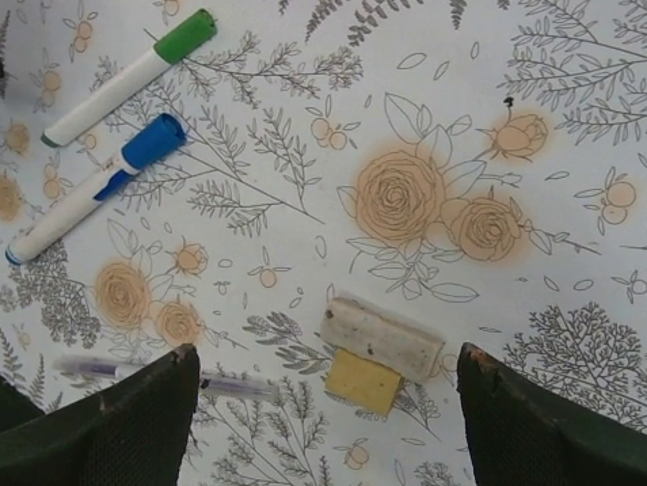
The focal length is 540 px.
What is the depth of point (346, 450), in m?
0.268
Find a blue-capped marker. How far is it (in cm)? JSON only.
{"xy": [163, 135], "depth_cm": 26.1}
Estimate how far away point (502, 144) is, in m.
0.217
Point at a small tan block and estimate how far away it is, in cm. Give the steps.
Pixel: (362, 382)
Endpoints: (331, 368), (395, 396)
Size in pixels = sqrt((395 - 331)^2 + (396 - 368)^2) = 70 px
Physical size: about 3.2 cm
Depth = focal length * physical size / size in pixels = 540 * 3.2 / 70 = 24.7 cm
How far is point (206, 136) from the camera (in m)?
0.268
